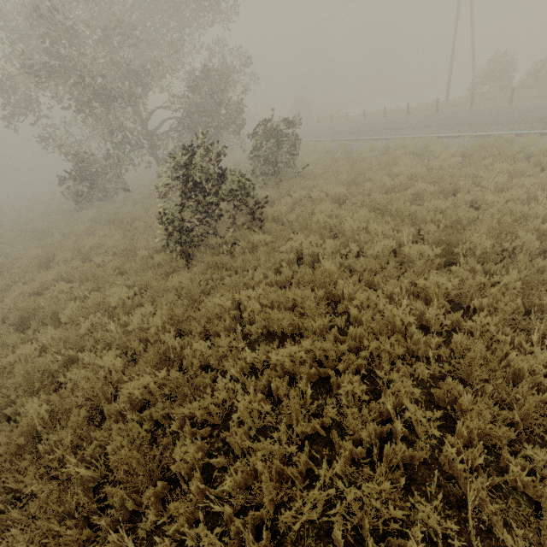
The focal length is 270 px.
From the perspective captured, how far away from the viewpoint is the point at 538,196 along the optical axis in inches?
266

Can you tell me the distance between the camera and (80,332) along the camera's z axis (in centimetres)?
586

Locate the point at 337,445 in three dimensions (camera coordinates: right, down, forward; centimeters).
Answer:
(75, 203, 323)

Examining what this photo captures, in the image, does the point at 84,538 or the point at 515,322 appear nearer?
the point at 84,538

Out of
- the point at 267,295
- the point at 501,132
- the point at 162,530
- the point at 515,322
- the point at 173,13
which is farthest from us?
the point at 173,13

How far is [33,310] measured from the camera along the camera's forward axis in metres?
7.34

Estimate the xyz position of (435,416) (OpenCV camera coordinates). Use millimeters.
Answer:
(1823, 1611, 3078)

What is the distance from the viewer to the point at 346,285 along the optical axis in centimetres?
537

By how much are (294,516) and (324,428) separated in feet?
3.18

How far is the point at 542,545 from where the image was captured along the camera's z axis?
2236mm

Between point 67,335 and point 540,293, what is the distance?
28.5 ft

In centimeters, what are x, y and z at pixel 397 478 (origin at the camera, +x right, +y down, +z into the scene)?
(129, 213, 284)

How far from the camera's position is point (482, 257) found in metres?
5.31

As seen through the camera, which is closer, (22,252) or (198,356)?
(198,356)

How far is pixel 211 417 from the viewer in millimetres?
3764

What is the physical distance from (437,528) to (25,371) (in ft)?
21.0

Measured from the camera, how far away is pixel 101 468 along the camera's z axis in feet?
11.9

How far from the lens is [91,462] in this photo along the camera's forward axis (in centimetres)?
385

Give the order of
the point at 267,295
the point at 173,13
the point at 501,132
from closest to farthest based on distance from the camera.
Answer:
the point at 267,295
the point at 501,132
the point at 173,13

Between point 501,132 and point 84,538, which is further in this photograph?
point 501,132

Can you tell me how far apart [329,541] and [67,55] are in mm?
17233
